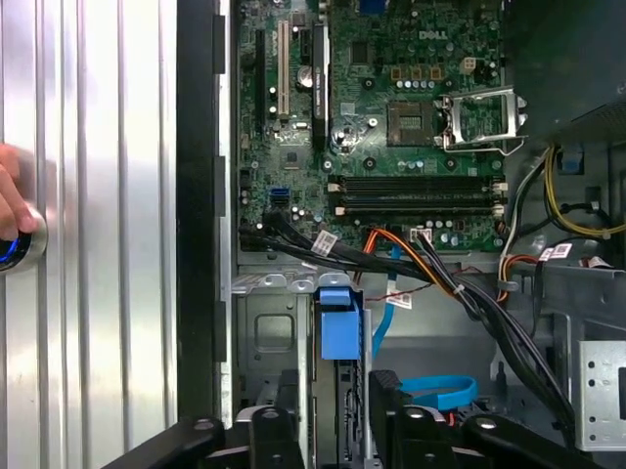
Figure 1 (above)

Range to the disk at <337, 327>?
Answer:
The disk at <337, 327> sits about 21.4 centimeters away.
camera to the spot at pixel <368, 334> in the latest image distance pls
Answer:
Depth: 22.3 centimeters.
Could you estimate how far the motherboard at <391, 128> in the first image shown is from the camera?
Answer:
It's roughly 35.9 centimeters from the lens.
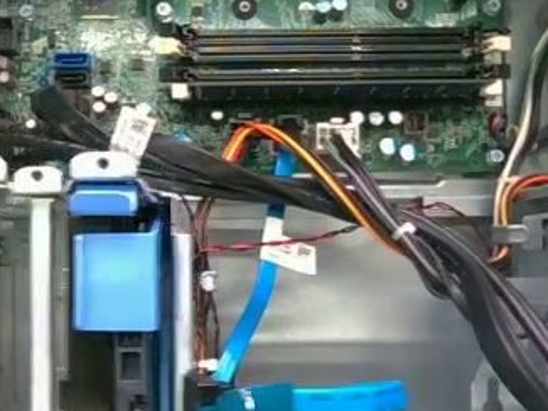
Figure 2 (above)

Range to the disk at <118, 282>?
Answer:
I'd estimate 17.5 centimeters.
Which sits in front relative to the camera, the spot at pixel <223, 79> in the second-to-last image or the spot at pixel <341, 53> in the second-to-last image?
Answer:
the spot at pixel <223, 79> in the second-to-last image
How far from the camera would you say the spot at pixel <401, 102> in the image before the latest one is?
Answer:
35.9 centimeters, roughly.
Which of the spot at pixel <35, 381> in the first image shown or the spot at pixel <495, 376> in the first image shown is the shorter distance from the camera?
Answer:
I'd say the spot at pixel <495, 376> in the first image shown.
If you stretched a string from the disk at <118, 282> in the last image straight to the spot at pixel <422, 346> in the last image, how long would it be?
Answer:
Straight line: 20.8 centimeters.
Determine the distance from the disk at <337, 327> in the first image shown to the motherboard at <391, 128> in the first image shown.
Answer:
About 21.8 centimeters apart.
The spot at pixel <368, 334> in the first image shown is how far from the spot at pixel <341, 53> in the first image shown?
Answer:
Straight line: 26.8 centimeters.
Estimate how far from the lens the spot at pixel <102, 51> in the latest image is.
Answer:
Depth: 31.9 centimeters.
